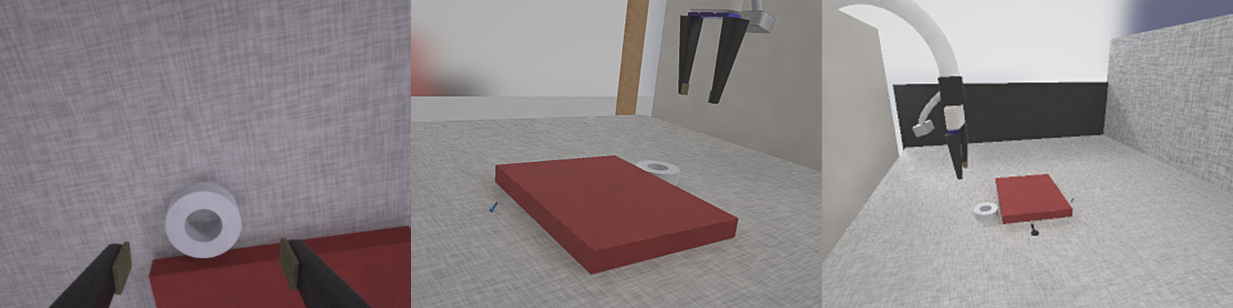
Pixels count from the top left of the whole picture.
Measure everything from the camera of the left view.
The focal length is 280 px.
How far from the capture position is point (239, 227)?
0.23 m

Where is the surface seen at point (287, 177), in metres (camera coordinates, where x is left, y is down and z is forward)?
(-0.071, 0.021, 0.243)

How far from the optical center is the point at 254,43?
21.0cm

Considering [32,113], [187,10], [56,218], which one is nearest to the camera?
[187,10]

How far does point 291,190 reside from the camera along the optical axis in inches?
9.72

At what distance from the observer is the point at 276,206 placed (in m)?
0.25

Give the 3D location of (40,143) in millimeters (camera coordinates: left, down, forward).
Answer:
(136, -9, 230)

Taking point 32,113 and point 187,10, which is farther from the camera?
point 32,113

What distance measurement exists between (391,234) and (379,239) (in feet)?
0.05

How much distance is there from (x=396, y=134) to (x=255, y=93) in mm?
124

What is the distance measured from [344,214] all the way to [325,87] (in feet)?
0.38

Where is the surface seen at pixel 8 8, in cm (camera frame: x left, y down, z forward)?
(14.1, -10.4, 20.0)

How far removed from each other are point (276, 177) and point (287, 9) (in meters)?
0.13

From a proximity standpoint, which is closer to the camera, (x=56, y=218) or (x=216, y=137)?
(x=216, y=137)

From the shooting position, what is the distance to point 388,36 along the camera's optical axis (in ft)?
0.69

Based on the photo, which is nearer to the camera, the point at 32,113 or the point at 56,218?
the point at 32,113

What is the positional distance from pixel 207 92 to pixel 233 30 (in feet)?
0.16

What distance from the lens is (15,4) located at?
0.20 meters

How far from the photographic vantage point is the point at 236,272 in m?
0.24

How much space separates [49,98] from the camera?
0.22 meters

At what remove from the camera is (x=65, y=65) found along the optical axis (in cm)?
21.2

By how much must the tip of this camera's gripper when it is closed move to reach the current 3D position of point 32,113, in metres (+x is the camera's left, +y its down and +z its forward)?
(0.138, -0.075, 0.101)

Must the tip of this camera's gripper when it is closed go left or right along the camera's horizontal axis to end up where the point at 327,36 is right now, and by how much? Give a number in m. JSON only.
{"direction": "right", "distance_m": 0.091}

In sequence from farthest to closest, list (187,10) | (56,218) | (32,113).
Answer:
1. (56,218)
2. (32,113)
3. (187,10)

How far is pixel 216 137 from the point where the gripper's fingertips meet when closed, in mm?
124

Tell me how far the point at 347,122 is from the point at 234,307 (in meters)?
0.19
